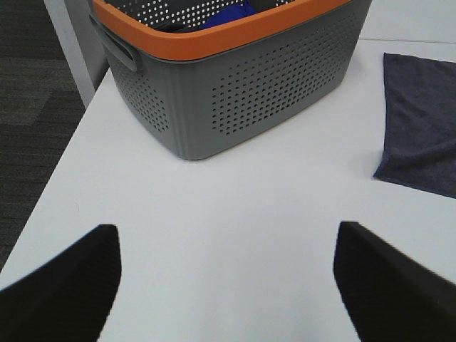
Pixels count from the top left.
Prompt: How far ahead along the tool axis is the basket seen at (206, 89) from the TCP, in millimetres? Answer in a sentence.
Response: The gripper's remaining advance to be level with the basket seen at (206, 89) is 283 millimetres.

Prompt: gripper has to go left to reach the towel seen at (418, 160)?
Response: No

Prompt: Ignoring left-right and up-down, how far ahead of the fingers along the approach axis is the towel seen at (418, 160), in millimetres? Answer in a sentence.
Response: The towel seen at (418, 160) lies ahead of the gripper tips, along the gripper axis, by 326 millimetres.

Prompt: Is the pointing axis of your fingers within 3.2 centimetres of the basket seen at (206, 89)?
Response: Yes

